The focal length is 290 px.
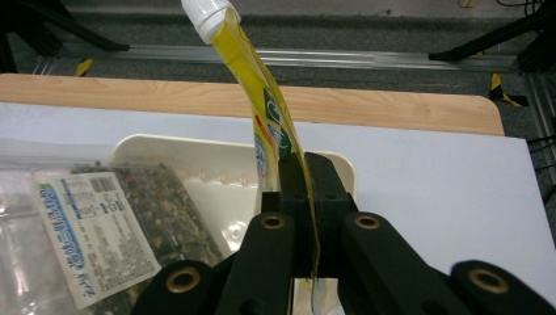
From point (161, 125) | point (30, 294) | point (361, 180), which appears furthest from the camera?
point (161, 125)

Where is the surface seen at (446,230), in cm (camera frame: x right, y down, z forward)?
(18.5, 8.0, 31.0)

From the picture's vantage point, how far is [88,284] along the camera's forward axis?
0.172m

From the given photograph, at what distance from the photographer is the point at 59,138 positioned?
0.392 metres

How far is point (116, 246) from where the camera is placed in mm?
200

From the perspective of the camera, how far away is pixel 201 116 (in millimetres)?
390

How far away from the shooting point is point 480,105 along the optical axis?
1.283 feet

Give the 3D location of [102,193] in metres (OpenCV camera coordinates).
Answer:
(-0.135, 0.028, 0.218)

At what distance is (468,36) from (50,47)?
1.853 m

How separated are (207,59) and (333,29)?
56.7 centimetres

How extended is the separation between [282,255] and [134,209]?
20.9 cm

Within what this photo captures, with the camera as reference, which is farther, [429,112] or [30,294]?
[429,112]

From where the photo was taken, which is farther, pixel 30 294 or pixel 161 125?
pixel 161 125

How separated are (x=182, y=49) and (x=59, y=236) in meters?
1.261

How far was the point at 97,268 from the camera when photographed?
18.1cm

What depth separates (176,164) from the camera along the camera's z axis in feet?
1.060

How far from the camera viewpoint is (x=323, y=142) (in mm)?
362

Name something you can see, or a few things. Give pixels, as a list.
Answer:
- yellow drink pouch (262, 99)
